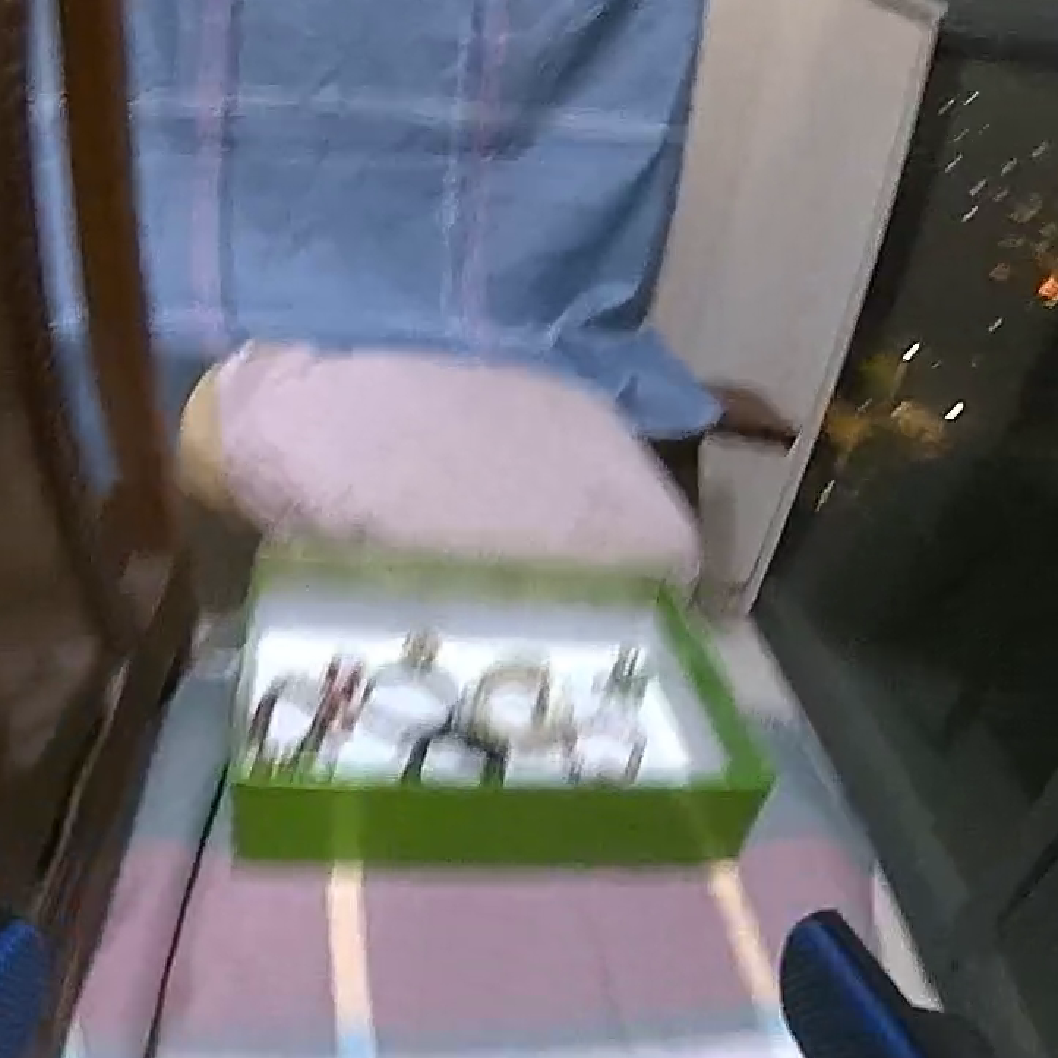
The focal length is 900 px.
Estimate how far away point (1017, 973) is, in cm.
81.7
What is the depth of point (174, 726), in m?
0.479
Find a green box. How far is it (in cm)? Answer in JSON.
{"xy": [283, 817], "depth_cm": 41.8}
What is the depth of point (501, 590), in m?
0.591
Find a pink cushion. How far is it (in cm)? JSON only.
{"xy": [349, 447], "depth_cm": 66.0}
